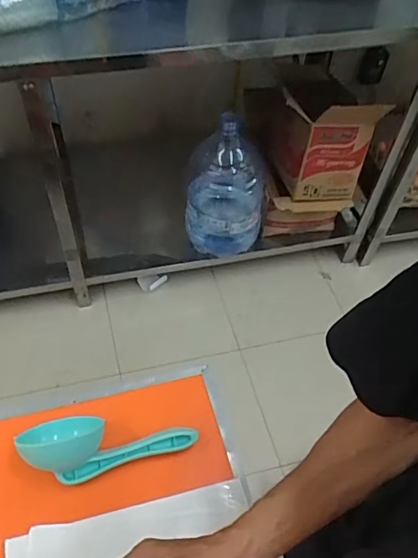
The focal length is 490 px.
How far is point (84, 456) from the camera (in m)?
0.54
